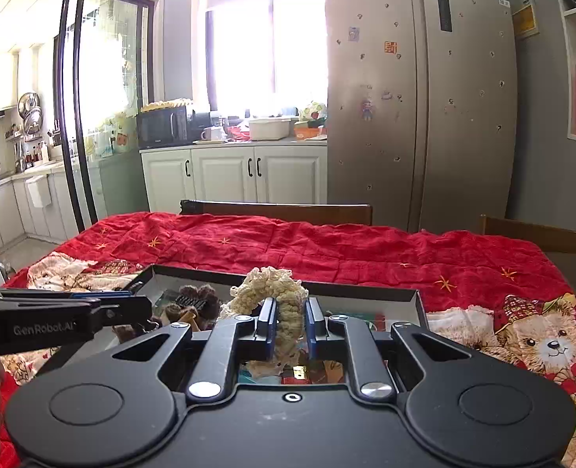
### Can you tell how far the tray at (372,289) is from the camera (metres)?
0.290

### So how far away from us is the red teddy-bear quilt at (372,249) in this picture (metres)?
0.437

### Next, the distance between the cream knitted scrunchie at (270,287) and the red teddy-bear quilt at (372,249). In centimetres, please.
31.5

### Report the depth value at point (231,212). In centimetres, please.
69.4

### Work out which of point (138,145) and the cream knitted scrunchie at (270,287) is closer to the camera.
cream knitted scrunchie at (270,287)

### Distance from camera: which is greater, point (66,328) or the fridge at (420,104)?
fridge at (420,104)

